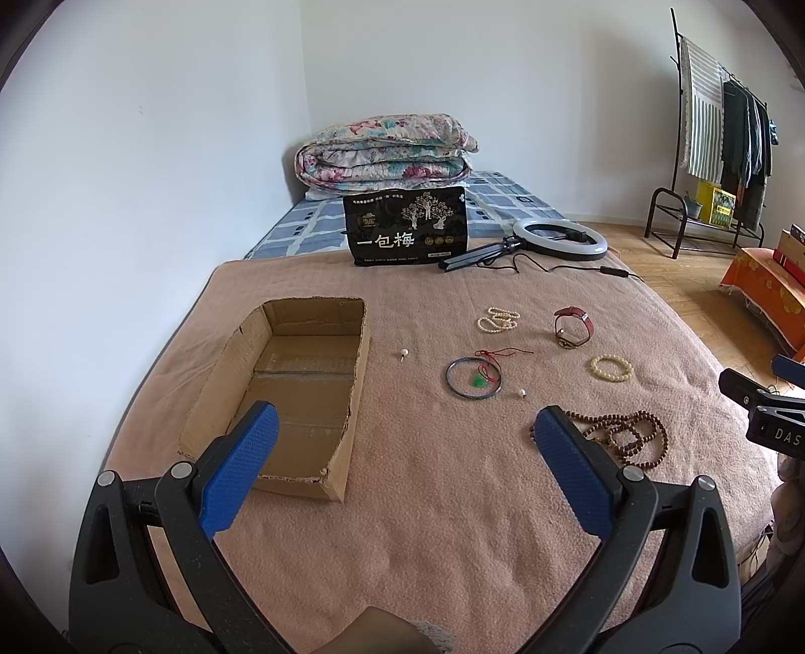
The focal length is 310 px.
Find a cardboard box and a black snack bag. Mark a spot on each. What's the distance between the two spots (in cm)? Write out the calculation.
Cardboard box: pixel (297, 355), depth ≈ 41.4 cm
Black snack bag: pixel (395, 226), depth ≈ 58.9 cm
Offset across the image ≈ 26.6 cm
Depth offset = 58.9 − 41.4 = 17.5 cm
Straight-line distance = √(offset across the image² + depth offset²) = √(26.6² + 17.5²) = 31.8 cm
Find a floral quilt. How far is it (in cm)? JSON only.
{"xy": [406, 151], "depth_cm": 112.1}
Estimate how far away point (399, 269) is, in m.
0.62
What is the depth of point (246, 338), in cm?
39.2
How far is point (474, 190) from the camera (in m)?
1.21
